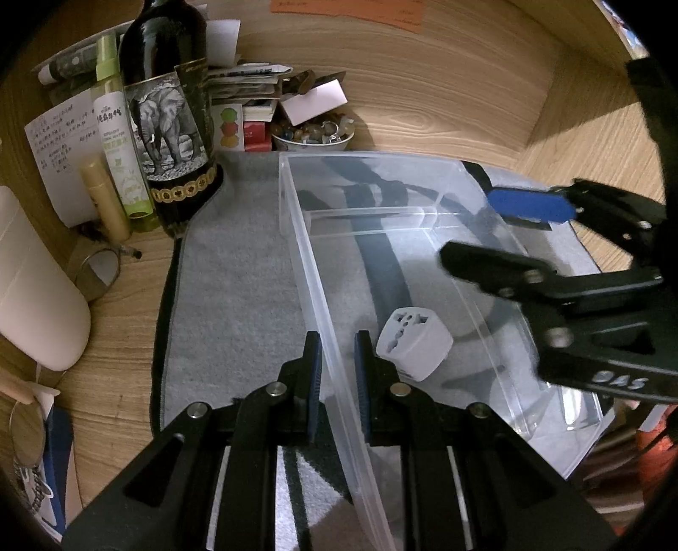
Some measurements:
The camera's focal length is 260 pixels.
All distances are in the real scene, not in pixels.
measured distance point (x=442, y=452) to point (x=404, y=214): 229 mm
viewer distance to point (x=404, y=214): 251 mm
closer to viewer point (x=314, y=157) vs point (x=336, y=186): point (x=314, y=157)
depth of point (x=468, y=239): 215 mm
